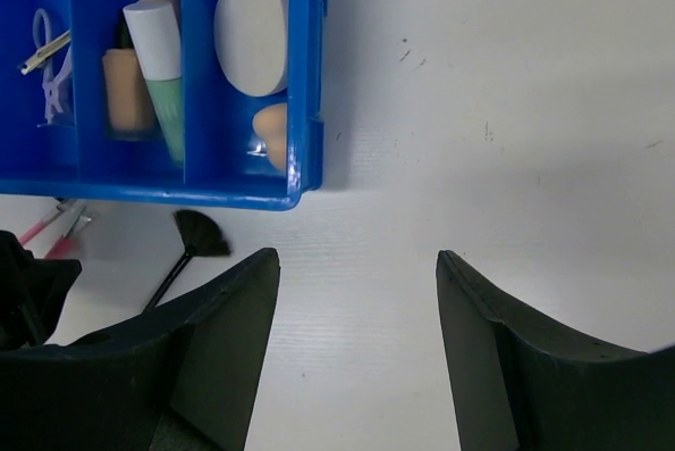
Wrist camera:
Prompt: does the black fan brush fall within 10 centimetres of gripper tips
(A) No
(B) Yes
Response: (A)

